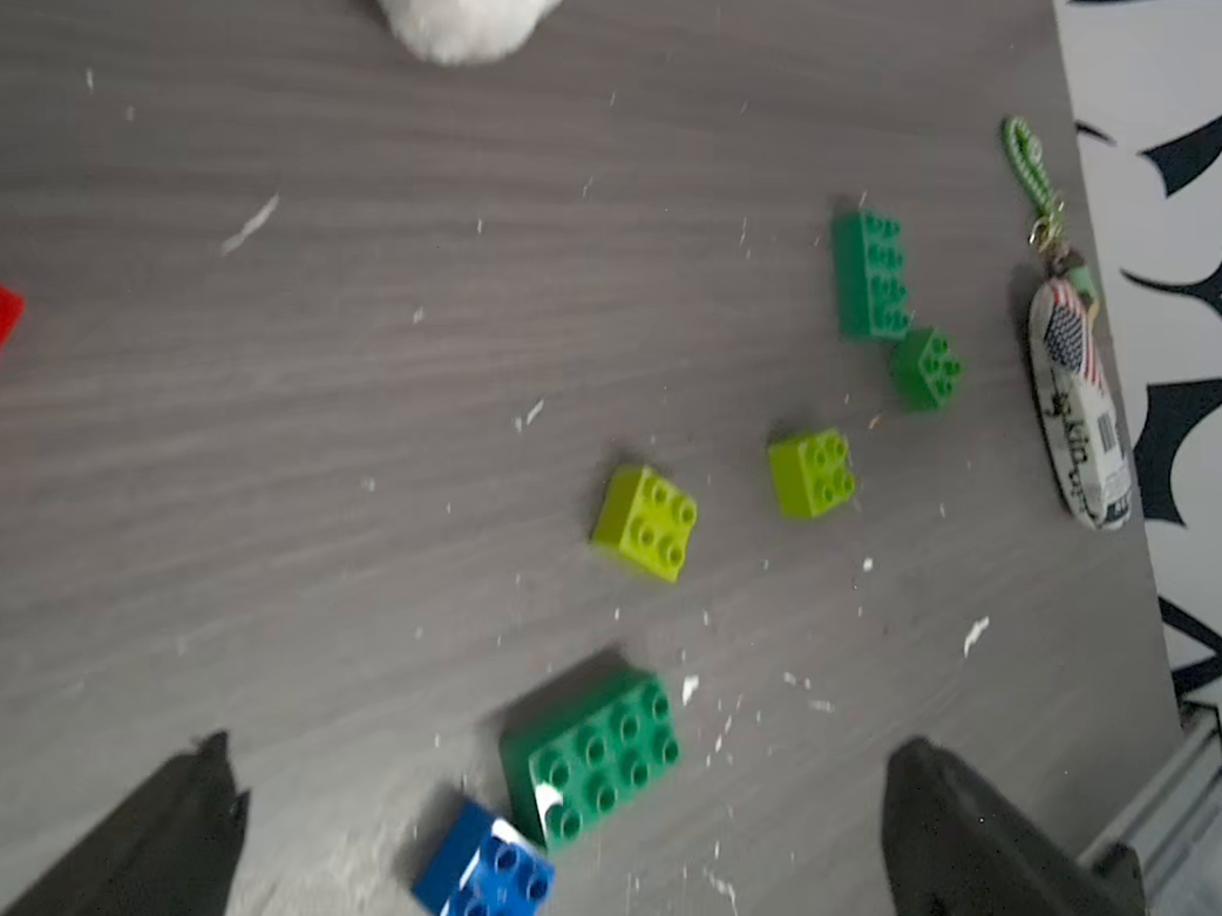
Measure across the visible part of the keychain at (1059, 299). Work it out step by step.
True span ≈ 27.8 cm
Endpoints: (1031, 130), (1099, 528)
Span in pixels = √((1099 - 1031)² + (528 - 130)²) = 404 px
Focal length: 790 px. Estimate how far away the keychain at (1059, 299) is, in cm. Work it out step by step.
Distance = focal length × true span / span in pixels = 790 × 27.8 / 404 = 54.4 cm
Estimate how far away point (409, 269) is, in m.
0.28
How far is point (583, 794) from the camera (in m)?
0.27
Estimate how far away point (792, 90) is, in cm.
43.1
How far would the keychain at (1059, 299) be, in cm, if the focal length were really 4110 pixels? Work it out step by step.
Distance = focal length × true span / span in pixels = 4110 × 27.8 / 404 = 282.8 cm
